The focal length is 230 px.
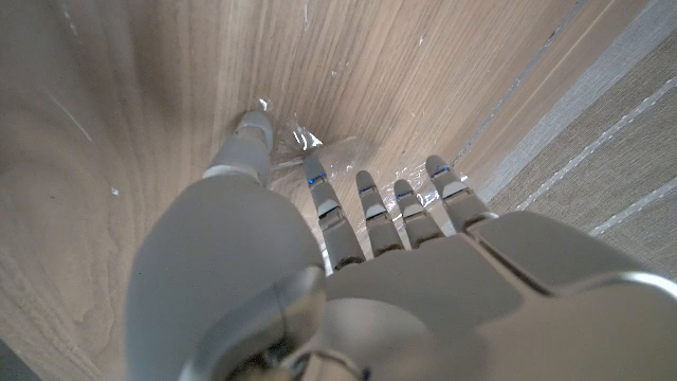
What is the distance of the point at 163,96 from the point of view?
108 mm

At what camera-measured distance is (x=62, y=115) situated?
0.094 metres

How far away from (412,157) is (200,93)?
228 millimetres

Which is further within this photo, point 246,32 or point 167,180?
point 167,180

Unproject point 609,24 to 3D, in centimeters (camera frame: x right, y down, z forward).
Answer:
(39.3, -23.6, 34.0)

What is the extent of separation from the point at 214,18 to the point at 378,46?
9.7cm

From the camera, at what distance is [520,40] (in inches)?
9.58

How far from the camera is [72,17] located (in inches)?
3.12

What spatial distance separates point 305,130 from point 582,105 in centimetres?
54.1

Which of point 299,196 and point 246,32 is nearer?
point 246,32

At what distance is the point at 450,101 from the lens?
0.804 feet

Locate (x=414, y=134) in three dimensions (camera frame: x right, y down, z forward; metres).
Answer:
(0.080, -0.066, 0.251)

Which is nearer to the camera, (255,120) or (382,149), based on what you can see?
(255,120)

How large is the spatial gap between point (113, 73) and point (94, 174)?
0.049 m

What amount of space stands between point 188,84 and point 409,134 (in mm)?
199

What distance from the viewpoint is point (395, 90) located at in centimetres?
18.8

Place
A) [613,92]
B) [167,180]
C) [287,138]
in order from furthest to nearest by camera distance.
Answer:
[613,92]
[287,138]
[167,180]

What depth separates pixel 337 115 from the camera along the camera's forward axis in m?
0.173

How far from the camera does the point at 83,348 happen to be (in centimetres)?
19.2

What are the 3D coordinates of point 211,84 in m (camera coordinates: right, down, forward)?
(-0.063, -0.053, 0.115)

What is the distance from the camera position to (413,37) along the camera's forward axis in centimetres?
16.3

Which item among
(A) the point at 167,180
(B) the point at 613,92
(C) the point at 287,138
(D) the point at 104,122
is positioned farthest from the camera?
(B) the point at 613,92

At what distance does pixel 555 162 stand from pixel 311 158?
524mm
